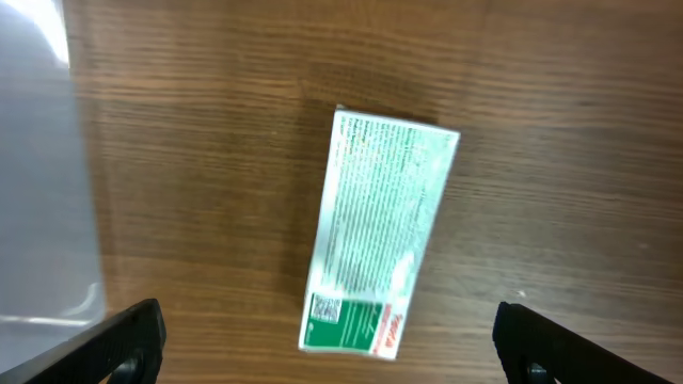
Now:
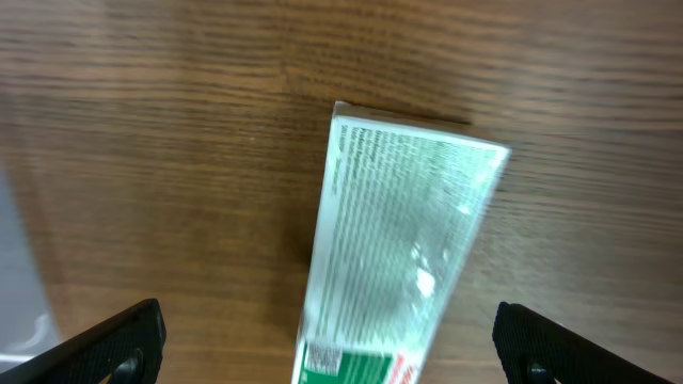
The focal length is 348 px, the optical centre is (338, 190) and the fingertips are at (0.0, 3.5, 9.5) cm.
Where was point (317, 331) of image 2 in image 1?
[321, 283]
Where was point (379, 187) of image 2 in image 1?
[368, 161]
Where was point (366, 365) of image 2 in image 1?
[361, 314]
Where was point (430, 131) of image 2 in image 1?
[404, 121]
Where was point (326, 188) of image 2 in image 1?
[329, 163]
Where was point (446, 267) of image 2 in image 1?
[421, 227]
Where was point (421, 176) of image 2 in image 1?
[398, 153]
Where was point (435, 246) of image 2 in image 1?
[412, 209]
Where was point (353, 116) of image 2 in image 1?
[350, 111]
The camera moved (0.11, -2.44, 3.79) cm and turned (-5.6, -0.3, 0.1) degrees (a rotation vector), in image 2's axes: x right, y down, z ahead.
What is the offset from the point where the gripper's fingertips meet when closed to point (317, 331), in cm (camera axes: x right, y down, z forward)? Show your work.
Match in image 1: (321, 283)
Lens distortion: small
With the camera's turn undone = (321, 283) rotated by (5.6, 0.3, -0.1) degrees = (323, 247)
Shift in y = 247 − 331 = -84 px
Pixels from centre = 247 − 190 = 57 px
Depth = (focal length × move down − pixels from centre × move ahead) ÷ shift = (348 × (-2.44) − 57 × 3.79) ÷ (-84) = (-849.12 − 216.03) ÷ (-84) = -1065.15 ÷ (-84) = 12.7 cm
Right of the camera = (x − centre x) × depth ÷ focal length = (317 − 338) × 12.7 ÷ 348 = -0.8 cm
Down from the camera = (y − centre y) × depth ÷ focal length = (331 − 190) × 12.7 ÷ 348 = 5.1 cm
From the fingertips = (right, down, depth) − fingertips = (-0.8, 5.1, 12.7) − (0.0, 3.5, 9.5) = (-0.8, 1.6, 3.2) cm
Between the fingers? no
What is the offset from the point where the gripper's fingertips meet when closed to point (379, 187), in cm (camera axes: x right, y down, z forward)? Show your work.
Match in image 1: (368, 161)
Lens distortion: small
With the camera's turn undone = (368, 161) rotated by (5.6, 0.3, -0.1) degrees = (370, 126)
Shift in y = 126 − 187 = -61 px
Pixels from centre = 126 − 190 = -64 px
Depth = (focal length × move down − pixels from centre × move ahead) ÷ shift = (348 × (-2.44) − (-64) × 3.79) ÷ (-61) = (-849.12 − (-242.56)) ÷ (-61) = -606.56 ÷ (-61) = 9.9 cm
Right of the camera = (x − centre x) × depth ÷ focal length = (379 − 338) × 9.9 ÷ 348 = 1.2 cm
Down from the camera = (y − centre y) × depth ÷ focal length = (187 − 190) × 9.9 ÷ 348 = -0.1 cm
From the fingertips = (right, down, depth) − fingertips = (1.2, -0.1, 9.9) − (0.0, 3.5, 9.5) = (1.2, -3.6, 0.4) cm
Between the fingers? no
